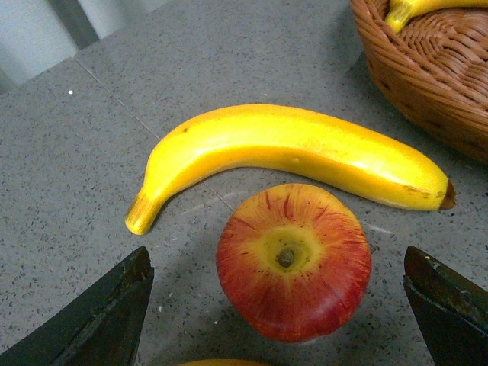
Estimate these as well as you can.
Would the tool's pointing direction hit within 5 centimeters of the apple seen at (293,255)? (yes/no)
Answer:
yes
